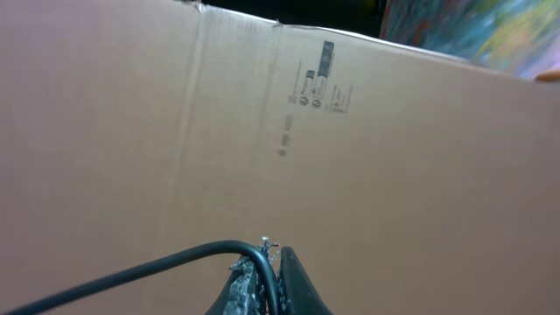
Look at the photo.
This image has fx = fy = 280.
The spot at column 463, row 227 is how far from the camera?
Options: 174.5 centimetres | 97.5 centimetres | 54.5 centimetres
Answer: 54.5 centimetres
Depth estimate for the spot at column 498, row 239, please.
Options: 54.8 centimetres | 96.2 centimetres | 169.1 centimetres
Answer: 54.8 centimetres
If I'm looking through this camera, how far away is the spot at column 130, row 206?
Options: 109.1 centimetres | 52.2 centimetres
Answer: 52.2 centimetres
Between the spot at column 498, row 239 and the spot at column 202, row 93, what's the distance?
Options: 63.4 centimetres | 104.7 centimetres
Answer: 63.4 centimetres
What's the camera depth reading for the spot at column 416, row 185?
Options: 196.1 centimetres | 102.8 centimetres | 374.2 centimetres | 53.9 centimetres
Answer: 53.9 centimetres
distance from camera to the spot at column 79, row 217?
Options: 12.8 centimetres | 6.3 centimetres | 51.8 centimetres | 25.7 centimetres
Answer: 51.8 centimetres
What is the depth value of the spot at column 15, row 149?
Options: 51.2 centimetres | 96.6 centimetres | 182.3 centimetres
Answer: 51.2 centimetres
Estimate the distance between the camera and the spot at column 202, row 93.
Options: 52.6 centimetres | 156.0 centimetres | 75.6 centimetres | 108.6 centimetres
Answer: 52.6 centimetres
